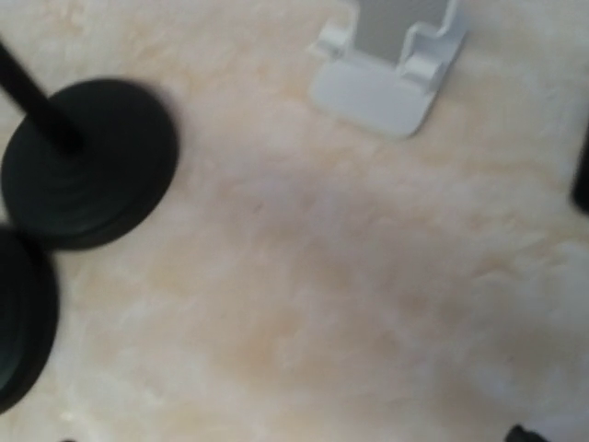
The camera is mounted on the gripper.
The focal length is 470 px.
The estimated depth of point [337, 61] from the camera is 0.27m.
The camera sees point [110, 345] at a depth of 0.22m.
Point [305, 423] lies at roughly 0.20m from the camera.
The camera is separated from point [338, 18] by 0.29m.
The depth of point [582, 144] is 0.24m.
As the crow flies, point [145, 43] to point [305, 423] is 0.26m.
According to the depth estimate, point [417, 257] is 0.22m from the camera.
